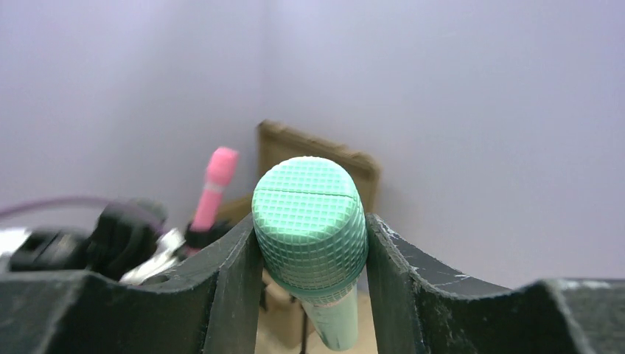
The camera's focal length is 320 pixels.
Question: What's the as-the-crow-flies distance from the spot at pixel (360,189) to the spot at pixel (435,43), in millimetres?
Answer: Looks like 342 mm.

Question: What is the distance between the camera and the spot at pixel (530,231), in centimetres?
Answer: Close to 60.7 cm.

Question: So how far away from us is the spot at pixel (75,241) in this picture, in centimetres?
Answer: Looks like 38.9 cm.

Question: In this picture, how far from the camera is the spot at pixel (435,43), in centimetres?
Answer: Close to 61.6 cm.

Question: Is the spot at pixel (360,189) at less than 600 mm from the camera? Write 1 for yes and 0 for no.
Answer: 0

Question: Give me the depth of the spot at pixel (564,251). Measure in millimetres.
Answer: Somewhere near 581 mm.

